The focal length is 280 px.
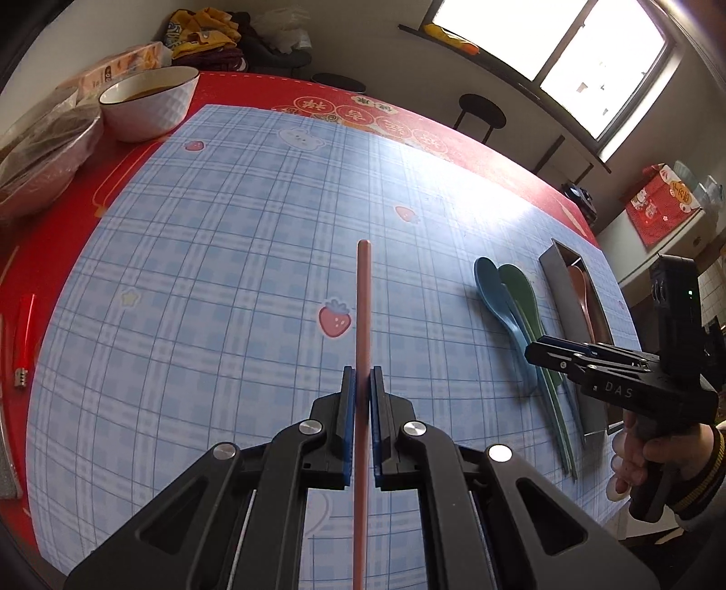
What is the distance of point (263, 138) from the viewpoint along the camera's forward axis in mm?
292

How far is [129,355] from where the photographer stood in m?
0.14

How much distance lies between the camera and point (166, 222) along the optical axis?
19.4 cm

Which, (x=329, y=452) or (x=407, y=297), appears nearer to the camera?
(x=329, y=452)

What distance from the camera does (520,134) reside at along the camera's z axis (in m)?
1.10

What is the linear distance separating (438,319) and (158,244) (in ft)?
0.81

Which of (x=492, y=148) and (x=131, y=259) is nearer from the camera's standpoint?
(x=131, y=259)

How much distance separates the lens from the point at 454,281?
267 millimetres

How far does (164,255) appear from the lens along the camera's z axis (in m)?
0.18

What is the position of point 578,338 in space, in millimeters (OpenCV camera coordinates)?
(275, 46, 272)

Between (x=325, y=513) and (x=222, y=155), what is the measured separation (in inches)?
13.54

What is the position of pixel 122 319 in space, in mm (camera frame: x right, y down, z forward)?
(-171, 13, 146)

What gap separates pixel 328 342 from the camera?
0.636ft

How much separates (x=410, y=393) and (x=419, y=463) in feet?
0.43

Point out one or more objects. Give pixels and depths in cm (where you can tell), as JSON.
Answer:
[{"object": "bowl", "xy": [150, 102]}, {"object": "chopstick", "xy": [363, 318]}, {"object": "tablecloth", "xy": [282, 89], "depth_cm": 39.3}]

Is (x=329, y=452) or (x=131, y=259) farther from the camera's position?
(x=131, y=259)

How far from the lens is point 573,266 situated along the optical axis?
35.0 centimetres
